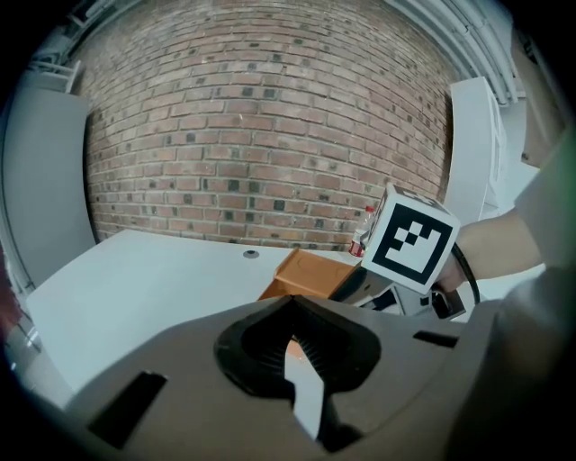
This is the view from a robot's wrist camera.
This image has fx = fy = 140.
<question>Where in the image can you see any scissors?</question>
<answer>I can't spot any scissors.</answer>
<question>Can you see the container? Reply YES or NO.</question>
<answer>YES.</answer>
